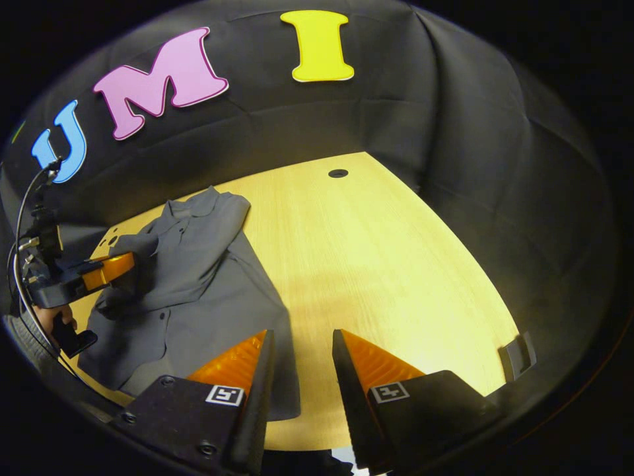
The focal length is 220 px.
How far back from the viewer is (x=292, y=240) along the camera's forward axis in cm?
38.5

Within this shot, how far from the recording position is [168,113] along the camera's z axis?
0.345 meters

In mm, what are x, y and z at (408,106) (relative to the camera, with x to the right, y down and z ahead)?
(285, -441, 475)

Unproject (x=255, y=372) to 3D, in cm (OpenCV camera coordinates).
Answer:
(-2.9, 7.7, 8.4)

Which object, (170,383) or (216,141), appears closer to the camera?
(170,383)

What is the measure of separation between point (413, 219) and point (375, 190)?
0.457 feet

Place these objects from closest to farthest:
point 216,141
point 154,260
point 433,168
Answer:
1. point 154,260
2. point 216,141
3. point 433,168

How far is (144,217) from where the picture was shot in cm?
57.5

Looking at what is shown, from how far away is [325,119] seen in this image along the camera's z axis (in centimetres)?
51.3

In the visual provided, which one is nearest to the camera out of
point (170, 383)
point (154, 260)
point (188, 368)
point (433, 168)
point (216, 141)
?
point (170, 383)

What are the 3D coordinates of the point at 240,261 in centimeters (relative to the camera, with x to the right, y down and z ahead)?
(-13.0, 4.5, 34.0)

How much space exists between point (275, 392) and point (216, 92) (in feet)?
2.147

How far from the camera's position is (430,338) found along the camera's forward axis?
0.212 metres

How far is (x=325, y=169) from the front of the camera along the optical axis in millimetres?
592

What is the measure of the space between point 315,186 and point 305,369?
45.2cm

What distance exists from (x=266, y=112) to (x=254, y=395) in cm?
59.9

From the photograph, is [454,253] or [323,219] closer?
[454,253]

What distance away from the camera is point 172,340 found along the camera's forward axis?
0.240 metres

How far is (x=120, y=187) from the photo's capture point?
459mm

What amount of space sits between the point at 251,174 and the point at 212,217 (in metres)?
0.243

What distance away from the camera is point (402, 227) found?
369 millimetres

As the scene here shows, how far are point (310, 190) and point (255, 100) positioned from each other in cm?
30.8

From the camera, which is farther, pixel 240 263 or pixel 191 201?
pixel 191 201
